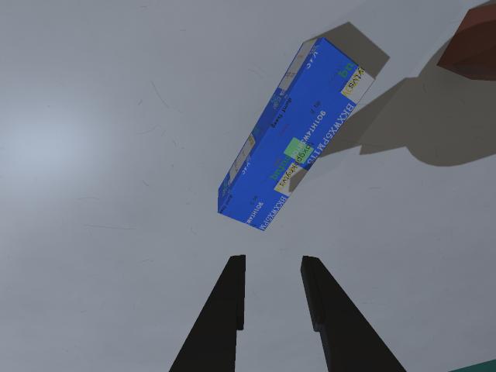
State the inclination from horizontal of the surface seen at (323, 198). 0 degrees
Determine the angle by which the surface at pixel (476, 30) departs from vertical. 0 degrees
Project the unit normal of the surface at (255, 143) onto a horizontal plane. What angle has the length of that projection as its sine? 89 degrees
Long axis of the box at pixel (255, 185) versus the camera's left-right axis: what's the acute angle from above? 60 degrees
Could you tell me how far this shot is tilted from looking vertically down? 29 degrees
